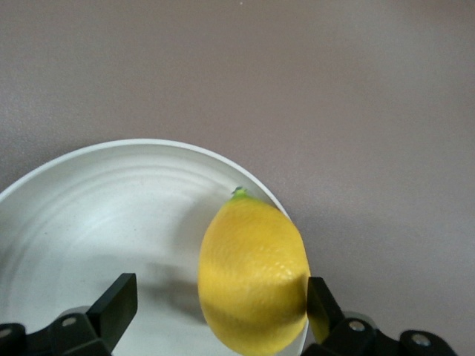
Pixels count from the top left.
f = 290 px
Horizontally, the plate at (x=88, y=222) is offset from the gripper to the left.
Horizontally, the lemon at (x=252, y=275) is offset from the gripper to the right.
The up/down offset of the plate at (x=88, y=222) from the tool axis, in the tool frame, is 3.9 cm up.
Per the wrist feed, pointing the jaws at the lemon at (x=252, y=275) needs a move up.
